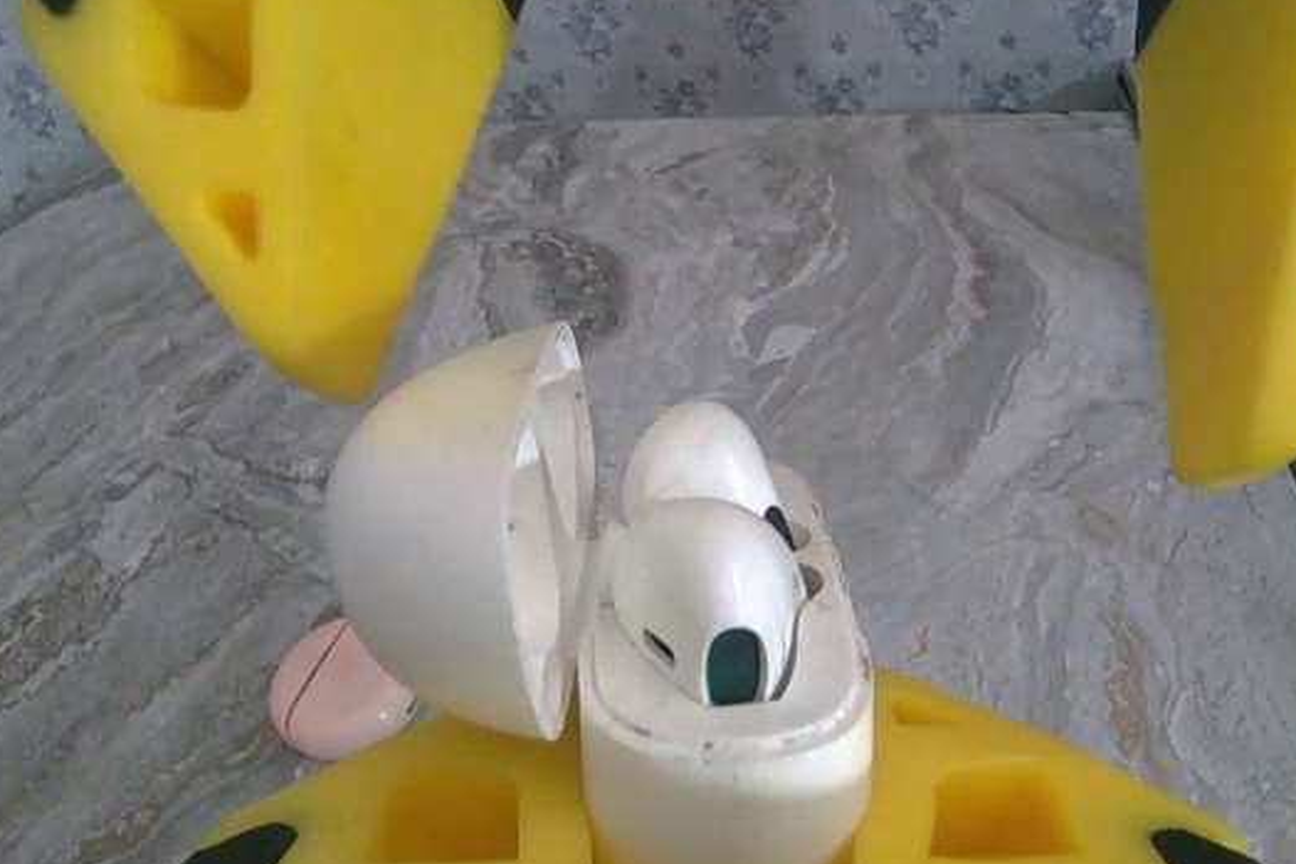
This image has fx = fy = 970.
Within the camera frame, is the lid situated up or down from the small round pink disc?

up

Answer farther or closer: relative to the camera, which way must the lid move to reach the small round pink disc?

farther

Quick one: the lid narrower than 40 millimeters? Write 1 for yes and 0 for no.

1

